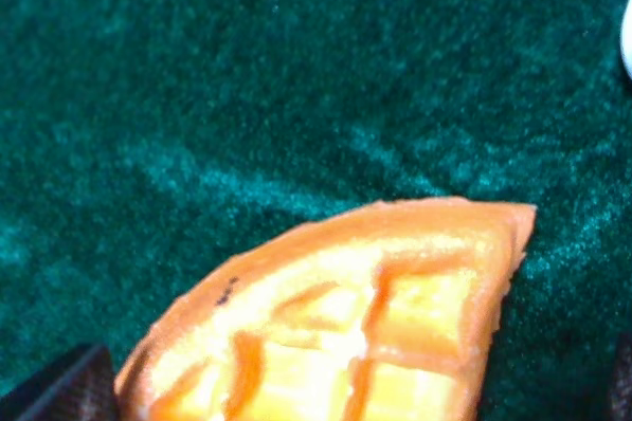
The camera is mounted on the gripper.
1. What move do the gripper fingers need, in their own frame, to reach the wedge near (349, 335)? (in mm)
1 mm left, 9 mm up, 2 mm forward.
